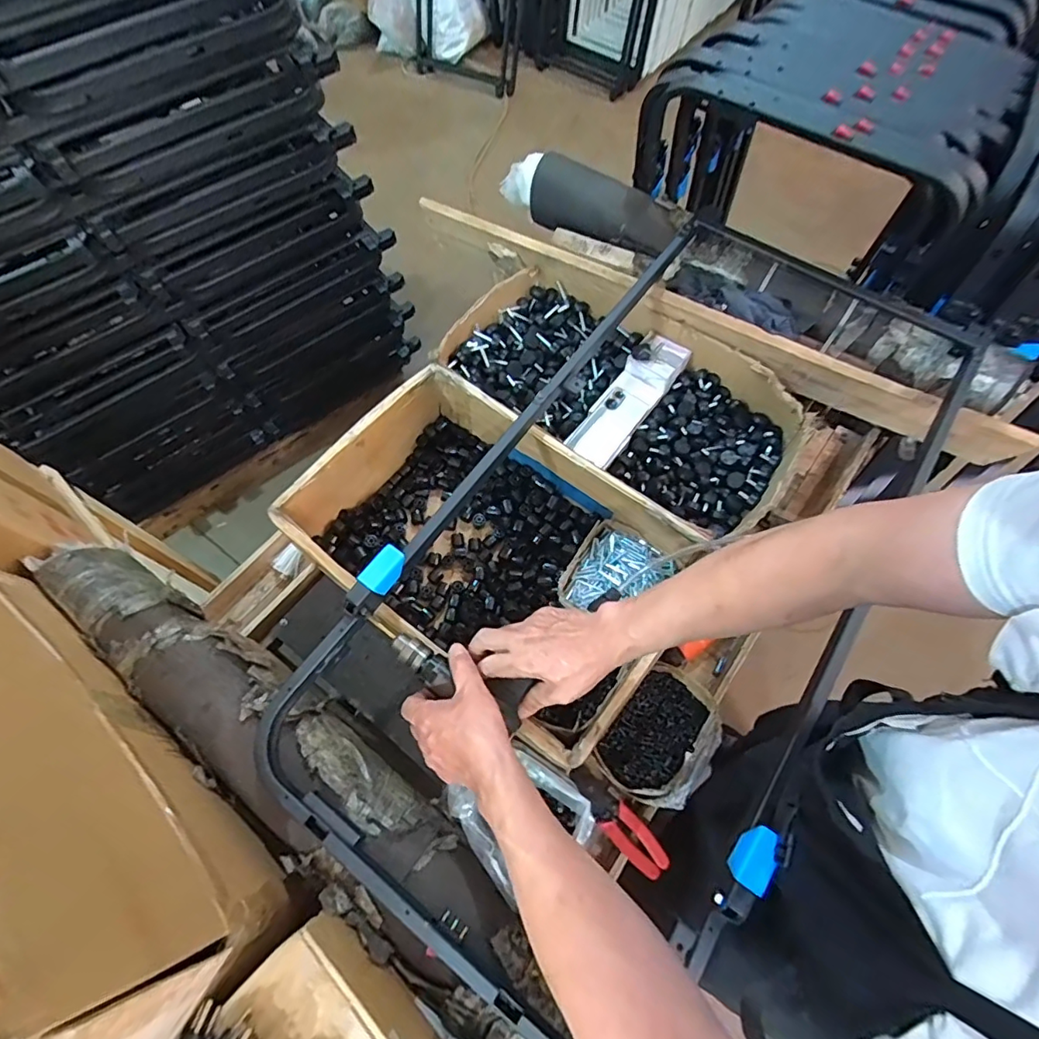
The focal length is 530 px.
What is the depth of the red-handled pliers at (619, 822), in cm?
73.2
